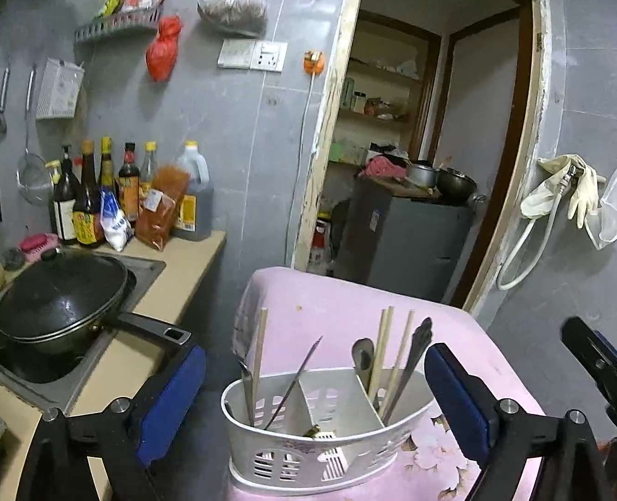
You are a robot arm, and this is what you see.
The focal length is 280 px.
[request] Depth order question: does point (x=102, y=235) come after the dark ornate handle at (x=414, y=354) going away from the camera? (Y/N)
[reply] Y.
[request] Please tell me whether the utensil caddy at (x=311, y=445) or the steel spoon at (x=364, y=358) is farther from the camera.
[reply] The steel spoon, it's more distant.
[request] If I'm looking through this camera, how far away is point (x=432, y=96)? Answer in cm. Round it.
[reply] It's about 169 cm away.
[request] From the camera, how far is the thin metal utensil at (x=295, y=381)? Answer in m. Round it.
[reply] Looks like 0.23 m.
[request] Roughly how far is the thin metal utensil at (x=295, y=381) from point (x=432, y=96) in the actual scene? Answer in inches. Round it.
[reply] About 84 in.
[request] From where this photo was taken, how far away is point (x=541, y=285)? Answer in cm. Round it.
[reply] Approximately 74 cm.
